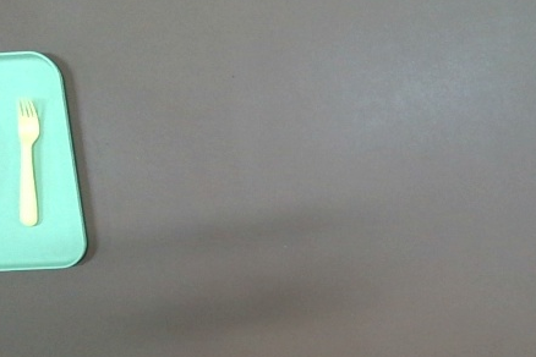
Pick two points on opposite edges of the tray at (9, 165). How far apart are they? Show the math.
Real span ~ 27.0 cm
Edges: (4, 53), (14, 270)
Span in pixels = sqrt((14 - 4)**2 + (270 - 53)**2) = 217 px
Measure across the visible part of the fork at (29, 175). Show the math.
Real span ~ 15.6 cm
Edges: (28, 99), (31, 225)
Span in pixels = sqrt((31 - 28)**2 + (225 - 99)**2) = 126 px
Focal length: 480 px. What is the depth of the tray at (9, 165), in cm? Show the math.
Depth = focal length * real span / span in pixels = 480 * 27.0 / 217 = 59.7 cm
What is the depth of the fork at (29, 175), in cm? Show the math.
Depth = focal length * real span / span in pixels = 480 * 15.6 / 126 = 59.4 cm
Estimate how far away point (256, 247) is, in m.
0.606
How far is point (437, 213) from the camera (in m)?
0.591
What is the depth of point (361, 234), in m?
0.599
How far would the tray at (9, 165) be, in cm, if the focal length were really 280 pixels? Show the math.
Depth = focal length * real span / span in pixels = 280 * 27.0 / 217 = 34.8 cm
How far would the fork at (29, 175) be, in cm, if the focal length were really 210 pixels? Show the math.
Depth = focal length * real span / span in pixels = 210 * 15.6 / 126 = 26.0 cm
